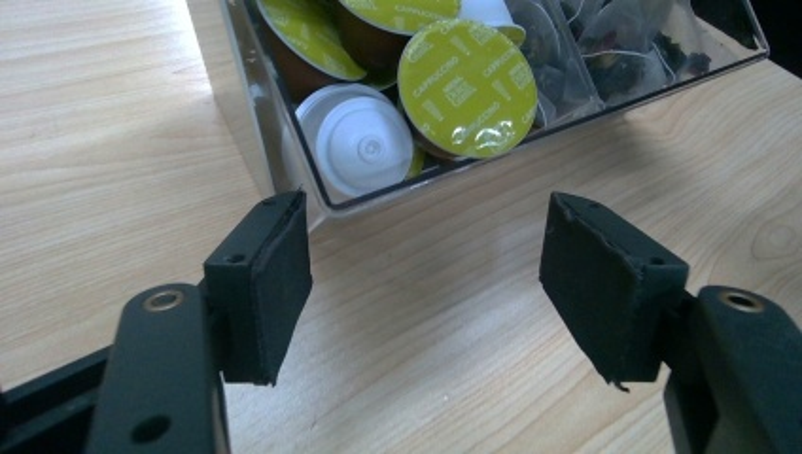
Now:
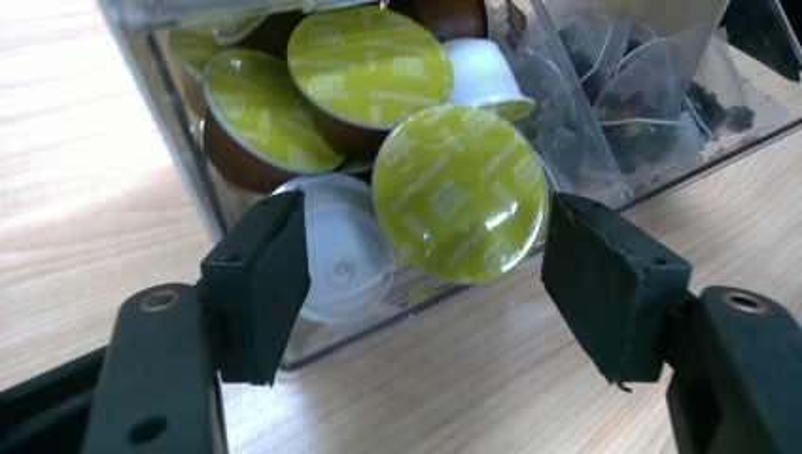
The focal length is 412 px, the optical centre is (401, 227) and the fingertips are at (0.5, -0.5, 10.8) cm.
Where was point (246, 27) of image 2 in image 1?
out of view
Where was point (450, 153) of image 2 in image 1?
[460, 55]
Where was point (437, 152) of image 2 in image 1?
[450, 54]
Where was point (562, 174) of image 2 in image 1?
[548, 100]
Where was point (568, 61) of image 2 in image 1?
[556, 4]
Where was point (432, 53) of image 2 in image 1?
out of view
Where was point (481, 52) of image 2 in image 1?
out of view
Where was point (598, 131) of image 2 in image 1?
[581, 61]
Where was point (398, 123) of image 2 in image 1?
[417, 31]
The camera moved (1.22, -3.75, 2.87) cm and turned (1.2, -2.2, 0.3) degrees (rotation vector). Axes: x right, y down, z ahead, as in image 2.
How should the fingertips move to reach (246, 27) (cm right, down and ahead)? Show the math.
Match in image 1: out of view, so can't triangulate
Depth ≈ 14.4 cm
Right of the camera = (x - centre x) × depth / focal length = (246 - 401) × 14.4 / 412 = -5.4 cm
Down from the camera = (y - centre y) × depth / focal length = (27 - 227) × 14.4 / 412 = -7.0 cm
From the fingertips = (right, down, depth) - fingertips = (-5.4, -7.0, 14.4) - (0.5, -0.5, 10.8) = (-5.9, -6.5, 3.6) cm
Between the fingers? no
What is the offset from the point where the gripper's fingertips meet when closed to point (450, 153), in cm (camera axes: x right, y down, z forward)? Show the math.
Match in image 1: (460, 55)
Lens distortion: small
Without the rotation = (460, 55) rotated by (-1.2, 2.2, -0.3) degrees = (475, 64)
Shift in y = 64 - 153 = -89 px
Pixels from centre = 64 - 227 = -163 px
Depth = (focal length × move down - pixels from centre × move ahead) / shift = (412 × (-3.75) - (-163) × 2.87) / (-89) = (-1545 - (-467.81)) / (-89) = -1077.19 / (-89) = 12.1 cm
Right of the camera = (x - centre x) × depth / focal length = (450 - 401) × 12.1 / 412 = 1.4 cm
Down from the camera = (y - centre y) × depth / focal length = (153 - 227) × 12.1 / 412 = -2.2 cm
From the fingertips = (right, down, depth) - fingertips = (1.4, -2.2, 12.1) - (0.5, -0.5, 10.8) = (0.9, -1.7, 1.3) cm
Between the fingers? no
